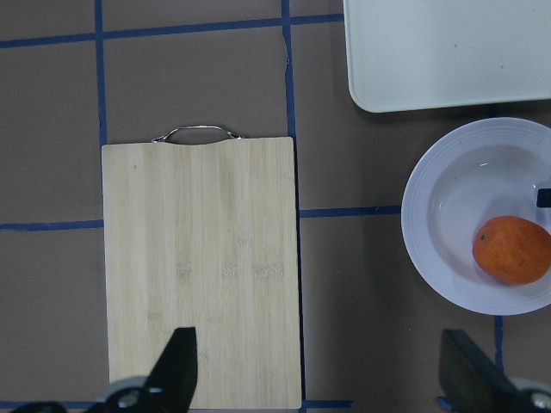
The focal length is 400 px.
Locate a bamboo cutting board and estimate the distance from the camera (centimetres).

(197, 267), 50.4 cm

Depth estimate for the point at (499, 148), please. (Unit: centimetres)

Around 46.2 cm

